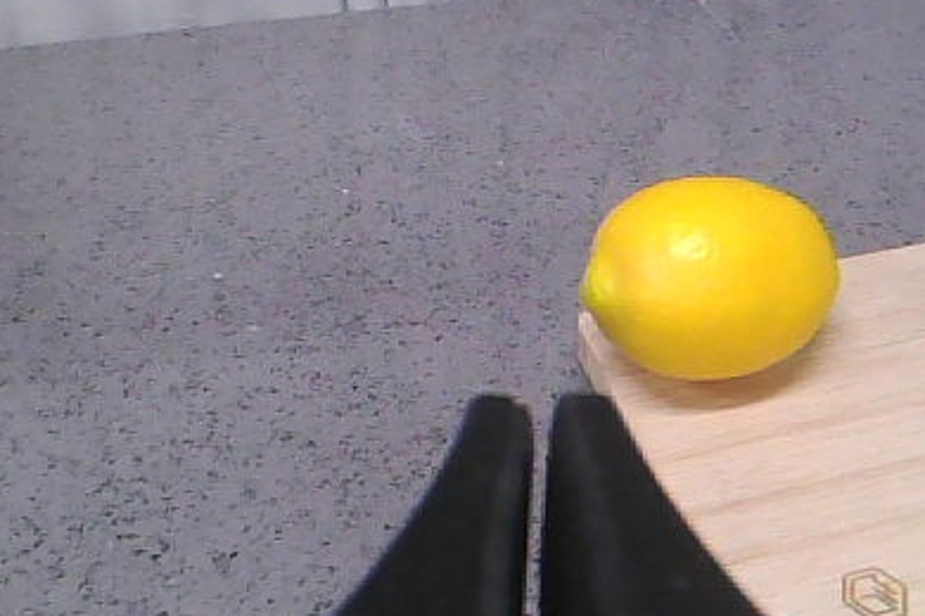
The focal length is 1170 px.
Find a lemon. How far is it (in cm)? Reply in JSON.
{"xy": [712, 278], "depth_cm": 34.3}
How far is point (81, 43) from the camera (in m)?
0.659
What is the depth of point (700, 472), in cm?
34.7
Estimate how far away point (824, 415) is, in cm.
36.7
